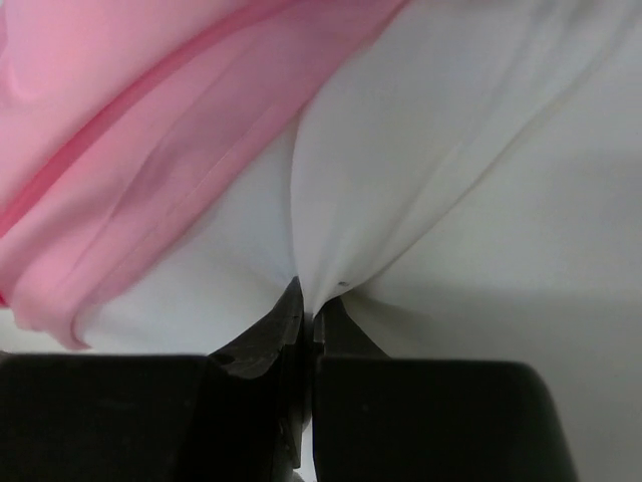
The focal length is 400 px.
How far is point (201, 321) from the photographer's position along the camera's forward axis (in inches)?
6.41

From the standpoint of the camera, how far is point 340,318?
4.04 inches

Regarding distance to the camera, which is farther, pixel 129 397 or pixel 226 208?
pixel 226 208

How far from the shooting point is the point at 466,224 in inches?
4.90

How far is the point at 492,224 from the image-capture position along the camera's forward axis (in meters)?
0.12

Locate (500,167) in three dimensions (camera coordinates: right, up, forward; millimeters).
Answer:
(51, 21, 118)

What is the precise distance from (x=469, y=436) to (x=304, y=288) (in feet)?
0.34

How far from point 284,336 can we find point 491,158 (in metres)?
0.08

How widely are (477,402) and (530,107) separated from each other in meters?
0.10

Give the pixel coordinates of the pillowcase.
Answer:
(130, 131)

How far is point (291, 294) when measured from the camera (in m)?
0.12

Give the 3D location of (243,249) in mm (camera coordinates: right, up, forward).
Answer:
(-33, -4, 151)

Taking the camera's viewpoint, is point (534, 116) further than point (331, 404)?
Yes

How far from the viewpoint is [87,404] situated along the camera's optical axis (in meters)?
0.03

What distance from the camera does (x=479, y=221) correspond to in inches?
4.85

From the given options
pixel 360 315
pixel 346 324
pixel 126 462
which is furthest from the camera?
pixel 360 315

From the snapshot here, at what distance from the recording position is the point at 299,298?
0.395 ft
